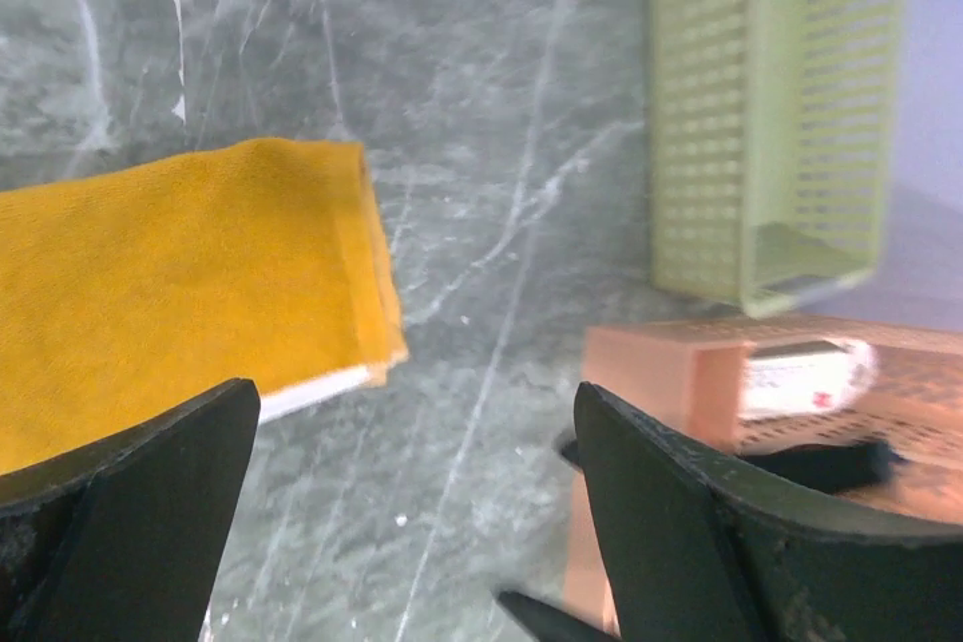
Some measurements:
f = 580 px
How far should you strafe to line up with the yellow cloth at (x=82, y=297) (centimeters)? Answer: 13.8 cm left
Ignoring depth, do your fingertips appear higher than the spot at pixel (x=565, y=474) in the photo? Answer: yes
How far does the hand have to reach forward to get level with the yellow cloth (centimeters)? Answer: 7.2 cm
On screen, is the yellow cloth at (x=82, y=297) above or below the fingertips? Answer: above
